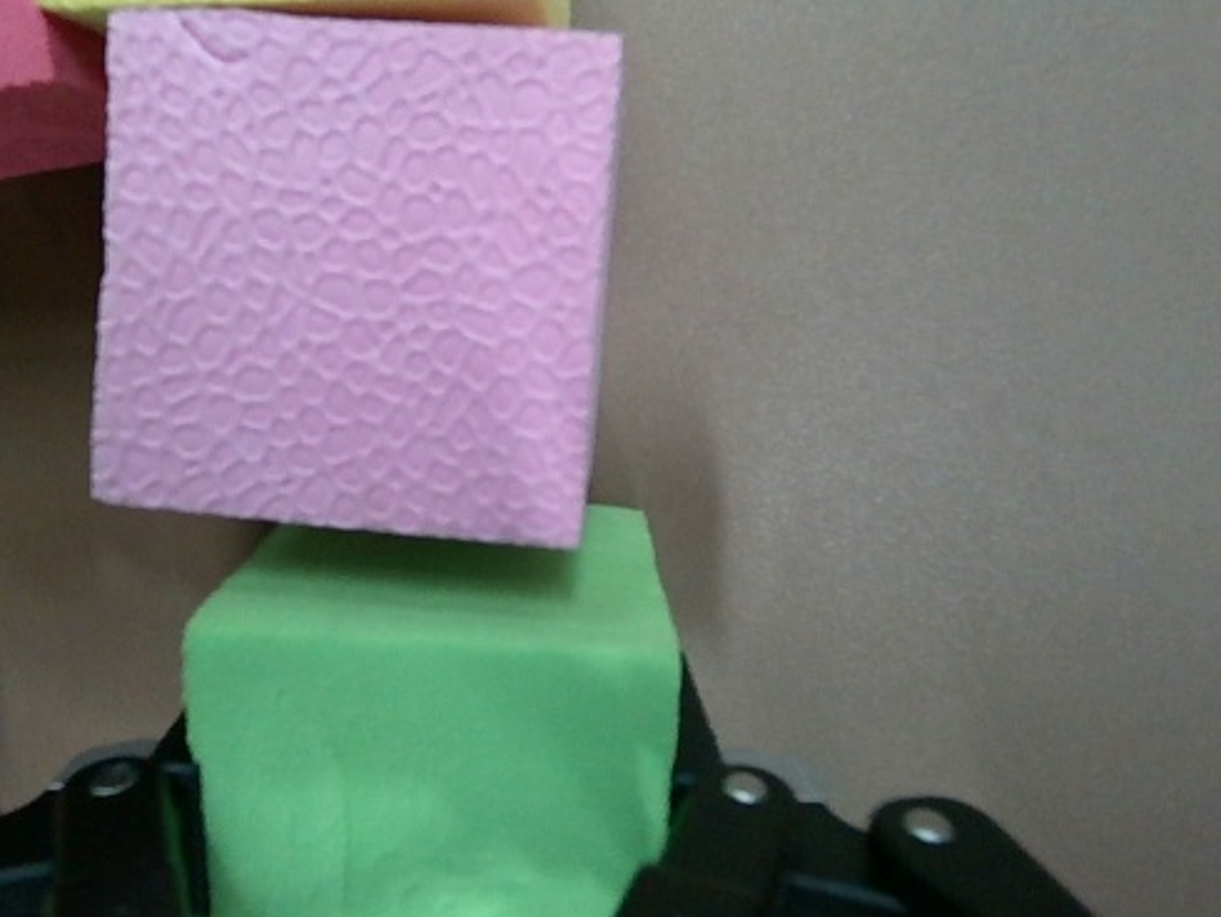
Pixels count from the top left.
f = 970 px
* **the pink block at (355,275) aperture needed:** 6.0 centimetres.
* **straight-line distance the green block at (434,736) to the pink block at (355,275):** 5.5 centimetres.
